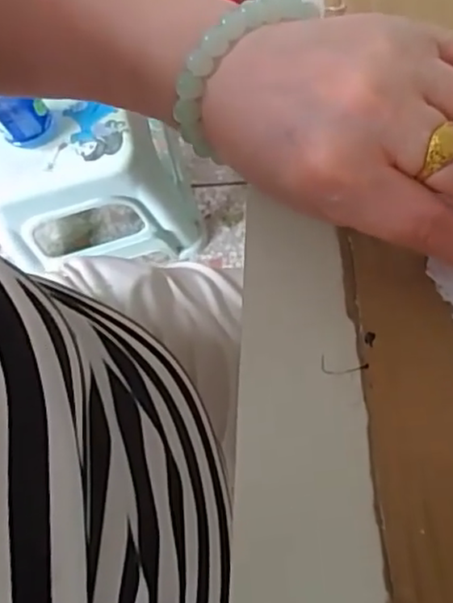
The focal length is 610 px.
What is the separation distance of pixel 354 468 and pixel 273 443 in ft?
0.180

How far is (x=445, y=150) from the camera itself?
0.170m

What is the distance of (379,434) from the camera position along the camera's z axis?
222 millimetres

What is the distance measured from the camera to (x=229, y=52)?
219 millimetres

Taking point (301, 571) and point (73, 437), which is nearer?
point (73, 437)

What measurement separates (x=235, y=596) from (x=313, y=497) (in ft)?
0.224

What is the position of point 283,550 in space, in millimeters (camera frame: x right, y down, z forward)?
(37, 145, 392)

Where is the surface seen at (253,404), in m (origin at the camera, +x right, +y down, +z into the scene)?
(0.021, 0.065, 0.426)

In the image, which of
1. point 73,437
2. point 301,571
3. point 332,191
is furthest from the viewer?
point 301,571

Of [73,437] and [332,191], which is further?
[73,437]

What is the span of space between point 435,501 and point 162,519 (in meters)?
0.128

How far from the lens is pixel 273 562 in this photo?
389mm

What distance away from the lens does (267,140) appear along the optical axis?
0.637 ft

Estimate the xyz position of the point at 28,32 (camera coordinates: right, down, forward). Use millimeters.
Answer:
(-81, -113, 261)

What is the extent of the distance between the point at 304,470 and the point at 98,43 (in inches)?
11.22

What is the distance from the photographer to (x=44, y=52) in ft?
0.871

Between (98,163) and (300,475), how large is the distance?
627 mm

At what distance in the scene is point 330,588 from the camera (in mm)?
374

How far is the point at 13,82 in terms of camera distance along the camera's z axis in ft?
0.962

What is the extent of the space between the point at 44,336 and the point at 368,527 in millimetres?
264

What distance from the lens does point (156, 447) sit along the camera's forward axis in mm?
299

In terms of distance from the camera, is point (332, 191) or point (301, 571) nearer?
point (332, 191)

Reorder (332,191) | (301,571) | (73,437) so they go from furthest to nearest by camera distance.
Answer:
(301,571) > (73,437) > (332,191)
